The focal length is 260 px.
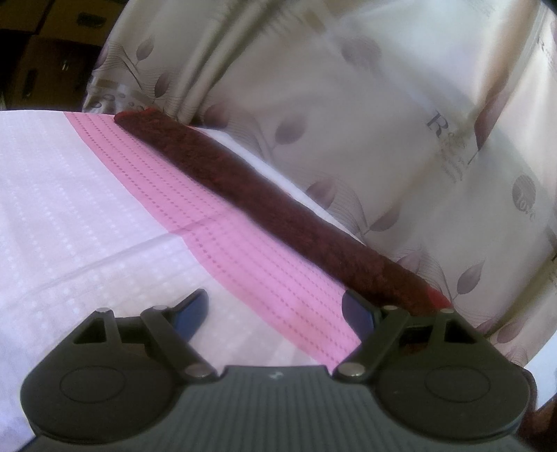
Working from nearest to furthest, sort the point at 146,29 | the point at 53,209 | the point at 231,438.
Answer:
the point at 231,438 < the point at 53,209 < the point at 146,29

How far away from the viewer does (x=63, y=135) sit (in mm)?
187

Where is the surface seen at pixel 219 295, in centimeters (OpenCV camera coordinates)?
(-4.1, 4.4, 17.6)

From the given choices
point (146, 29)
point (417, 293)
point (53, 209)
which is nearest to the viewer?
point (53, 209)

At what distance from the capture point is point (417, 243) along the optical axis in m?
0.48

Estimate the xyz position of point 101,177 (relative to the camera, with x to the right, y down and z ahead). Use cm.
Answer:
(-15.3, -4.8, 18.7)

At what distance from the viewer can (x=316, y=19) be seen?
39.2 cm

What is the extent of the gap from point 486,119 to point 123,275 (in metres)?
0.54

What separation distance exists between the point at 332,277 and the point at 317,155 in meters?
0.30

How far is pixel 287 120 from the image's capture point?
517mm

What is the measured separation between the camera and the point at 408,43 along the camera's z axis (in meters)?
0.38

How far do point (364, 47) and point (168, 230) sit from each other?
1.668 ft

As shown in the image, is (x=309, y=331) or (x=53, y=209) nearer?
(x=53, y=209)

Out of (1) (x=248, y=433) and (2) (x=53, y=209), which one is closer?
(1) (x=248, y=433)

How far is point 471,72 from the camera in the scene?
347mm

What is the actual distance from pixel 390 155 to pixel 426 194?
4.13 inches

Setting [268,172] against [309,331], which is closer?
[309,331]

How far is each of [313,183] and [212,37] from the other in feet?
1.31

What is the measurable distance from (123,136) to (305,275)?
0.886ft

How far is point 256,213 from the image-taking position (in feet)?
1.01

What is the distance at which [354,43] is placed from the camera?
41.6cm

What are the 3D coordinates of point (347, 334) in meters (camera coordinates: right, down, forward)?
(0.067, 0.097, 0.230)

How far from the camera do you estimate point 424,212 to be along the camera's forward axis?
1.506ft
